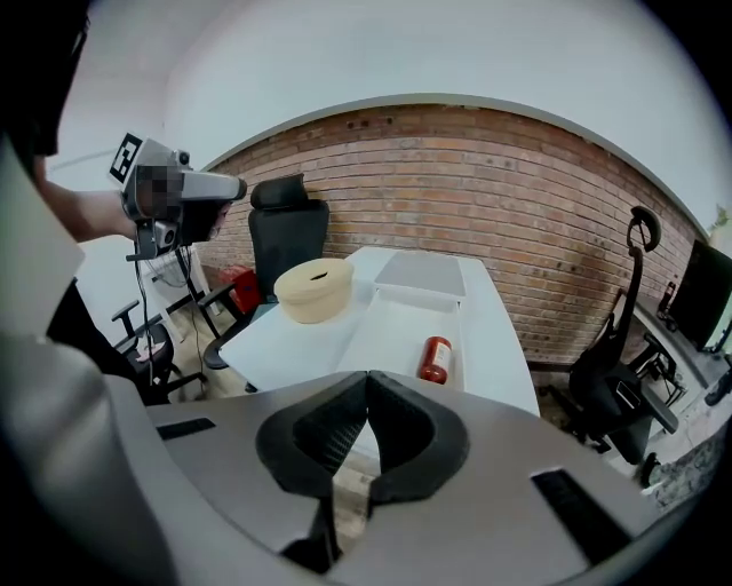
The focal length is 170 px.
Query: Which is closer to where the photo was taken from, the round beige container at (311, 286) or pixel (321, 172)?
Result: the round beige container at (311, 286)
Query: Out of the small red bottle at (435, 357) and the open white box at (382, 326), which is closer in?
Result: the small red bottle
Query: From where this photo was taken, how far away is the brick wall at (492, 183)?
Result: 59.9 cm
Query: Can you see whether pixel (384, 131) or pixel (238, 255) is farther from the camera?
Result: pixel (238, 255)
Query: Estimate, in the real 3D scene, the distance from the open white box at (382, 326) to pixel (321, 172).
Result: 91.1 cm
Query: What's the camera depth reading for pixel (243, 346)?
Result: 32.2 cm
